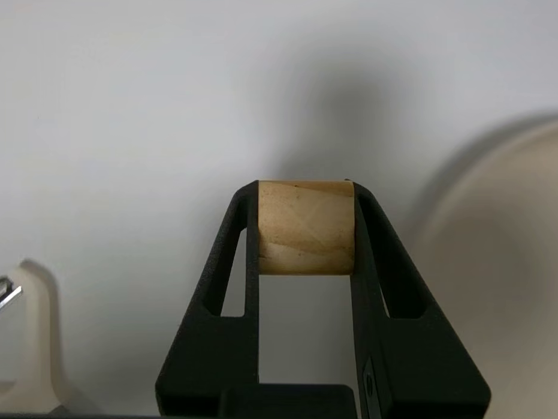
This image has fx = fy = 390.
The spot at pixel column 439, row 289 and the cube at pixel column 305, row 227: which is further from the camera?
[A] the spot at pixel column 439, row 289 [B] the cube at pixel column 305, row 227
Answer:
A
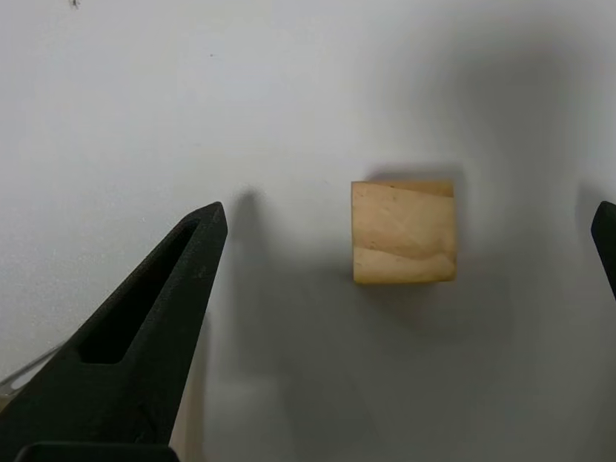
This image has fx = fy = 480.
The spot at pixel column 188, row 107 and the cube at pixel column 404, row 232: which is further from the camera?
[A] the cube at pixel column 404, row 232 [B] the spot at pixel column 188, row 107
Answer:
B
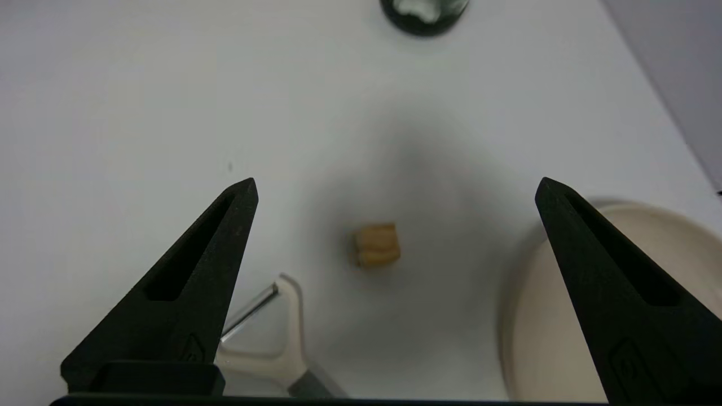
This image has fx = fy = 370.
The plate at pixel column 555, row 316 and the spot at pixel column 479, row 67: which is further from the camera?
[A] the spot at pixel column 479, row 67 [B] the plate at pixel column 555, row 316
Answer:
A
